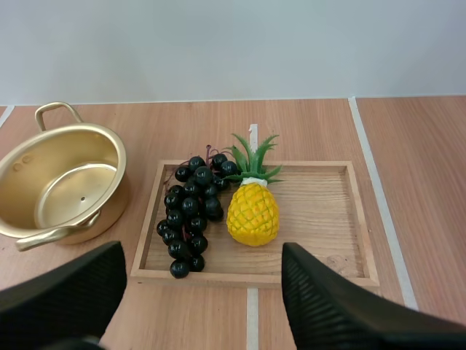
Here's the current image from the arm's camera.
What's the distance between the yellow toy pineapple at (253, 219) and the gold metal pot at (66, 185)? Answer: 11.3 inches
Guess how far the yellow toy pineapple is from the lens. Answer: 11.3 inches
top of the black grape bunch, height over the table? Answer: 2.7 inches
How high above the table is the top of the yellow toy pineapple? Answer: 2.7 inches
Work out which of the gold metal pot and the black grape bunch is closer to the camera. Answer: the black grape bunch
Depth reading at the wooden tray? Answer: 14.0 inches
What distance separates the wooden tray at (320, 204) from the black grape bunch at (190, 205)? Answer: 6.4 inches
